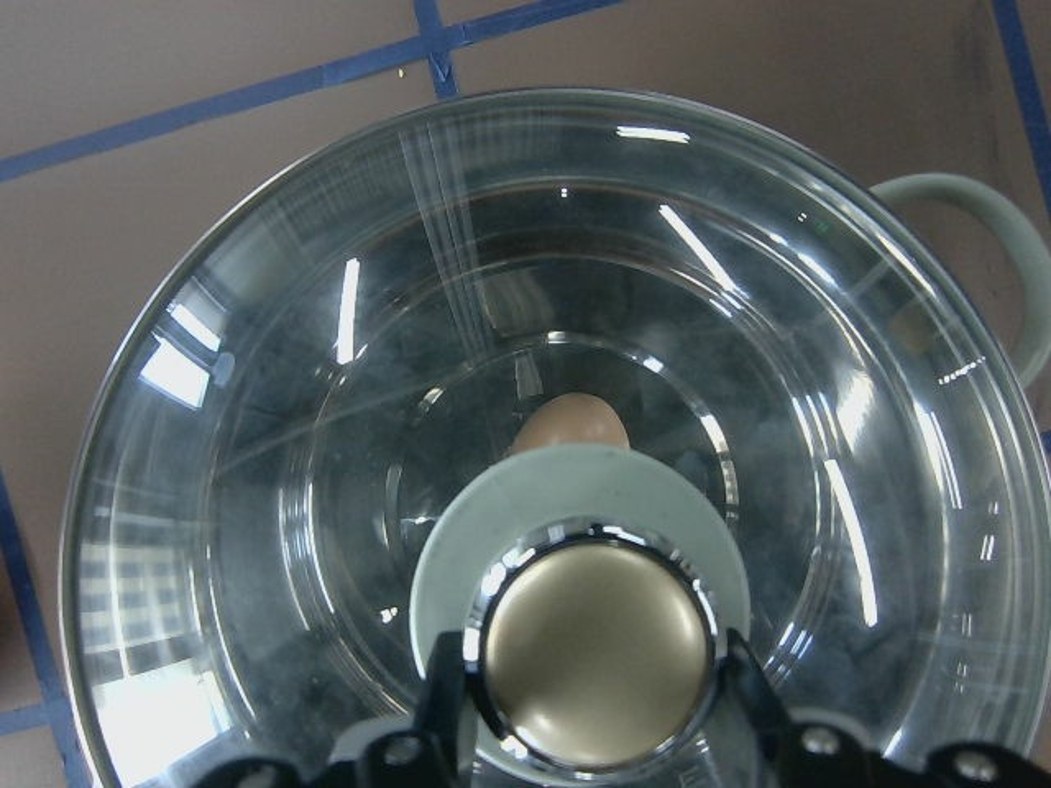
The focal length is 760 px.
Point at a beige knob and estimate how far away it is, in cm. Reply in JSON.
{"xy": [593, 654], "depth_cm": 13.8}
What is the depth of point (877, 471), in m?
0.22
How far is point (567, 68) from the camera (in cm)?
32.8
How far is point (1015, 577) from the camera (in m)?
0.19
